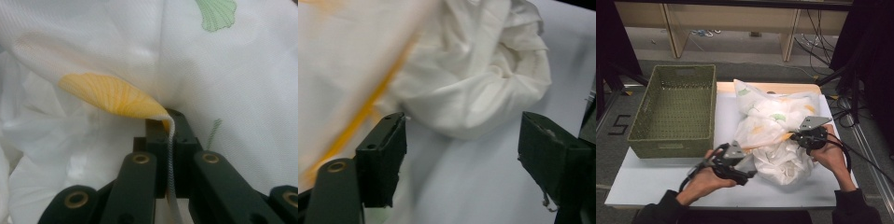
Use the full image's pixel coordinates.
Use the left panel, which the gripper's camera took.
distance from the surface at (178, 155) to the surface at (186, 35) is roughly fifty-six millimetres
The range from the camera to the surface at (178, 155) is seventy-eight millimetres.
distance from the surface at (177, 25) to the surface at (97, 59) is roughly forty millimetres
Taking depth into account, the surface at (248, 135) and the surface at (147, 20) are seventy-three millimetres apart.
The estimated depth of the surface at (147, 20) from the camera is ninety-two millimetres.
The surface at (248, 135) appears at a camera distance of one hundred one millimetres.
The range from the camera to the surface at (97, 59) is ninety-three millimetres.
